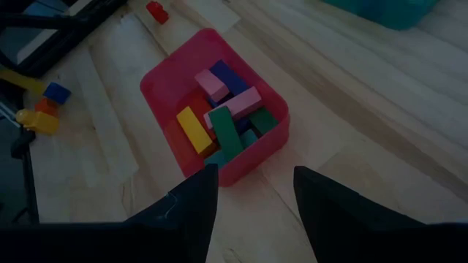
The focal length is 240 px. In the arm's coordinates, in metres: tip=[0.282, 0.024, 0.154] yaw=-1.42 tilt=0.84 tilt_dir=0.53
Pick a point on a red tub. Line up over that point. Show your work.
Red tub: pixel (216, 109)
Spot straight below the gripper: (306, 208)
Offset right in the picture ~ -0.086 m
Offset up in the picture ~ 0.110 m
Picture right, in the arm's axes = (cos(yaw), sin(yaw)) = (cos(-1.42), sin(-1.42)) = (0.150, -0.989)
Picture up, in the arm's axes = (-sin(yaw), cos(yaw)) = (0.989, 0.150)
Move = offset right * picture right + offset up * picture up = -0.086 * (0.150, -0.989) + 0.110 * (0.989, 0.150) = (0.096, 0.102) m
Target = tip + move = (0.282, 0.024) + (0.096, 0.102) = (0.378, 0.126) m
Distance to move = sqrt(0.096**2 + 0.102**2) = 0.140 m
Lined up already (within 0.02 m)? 0.140 >= 0.02, so no
